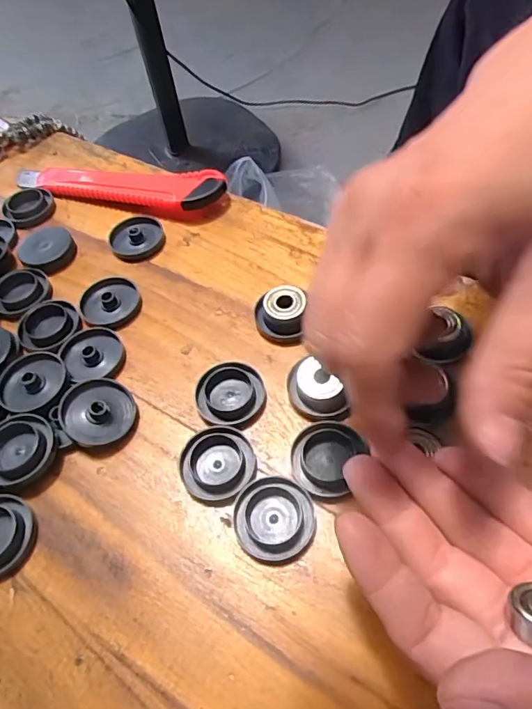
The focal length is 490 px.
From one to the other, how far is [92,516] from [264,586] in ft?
0.261

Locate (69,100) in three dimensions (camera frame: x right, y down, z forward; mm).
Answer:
(-681, -882, 1701)

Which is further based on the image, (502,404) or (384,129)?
(384,129)

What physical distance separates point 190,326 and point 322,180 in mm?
875

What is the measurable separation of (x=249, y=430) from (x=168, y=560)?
0.209 ft

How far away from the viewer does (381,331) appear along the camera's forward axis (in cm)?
12.4

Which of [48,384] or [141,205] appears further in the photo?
[141,205]

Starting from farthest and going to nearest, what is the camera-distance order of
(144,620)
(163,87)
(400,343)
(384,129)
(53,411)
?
1. (384,129)
2. (163,87)
3. (53,411)
4. (144,620)
5. (400,343)

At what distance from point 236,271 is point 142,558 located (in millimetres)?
159

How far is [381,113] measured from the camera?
121.2 centimetres

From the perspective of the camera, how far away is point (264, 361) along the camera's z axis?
244 millimetres

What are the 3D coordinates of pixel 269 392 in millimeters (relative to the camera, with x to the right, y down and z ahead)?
(2, 18, 234)

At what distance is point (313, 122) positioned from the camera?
1198mm

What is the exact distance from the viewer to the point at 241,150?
111.1 cm

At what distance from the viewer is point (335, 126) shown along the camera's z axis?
119.5cm

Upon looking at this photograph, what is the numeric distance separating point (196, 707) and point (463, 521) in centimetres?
11.2

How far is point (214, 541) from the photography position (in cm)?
19.8

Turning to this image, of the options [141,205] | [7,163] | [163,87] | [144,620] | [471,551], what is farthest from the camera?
[163,87]

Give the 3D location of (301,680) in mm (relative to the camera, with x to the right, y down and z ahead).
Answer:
(12, 114, 170)

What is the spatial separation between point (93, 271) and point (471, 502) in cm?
23.6

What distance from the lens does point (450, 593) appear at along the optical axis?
14.9cm

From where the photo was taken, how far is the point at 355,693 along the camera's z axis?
16.7cm

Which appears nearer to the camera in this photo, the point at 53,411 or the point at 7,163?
the point at 53,411
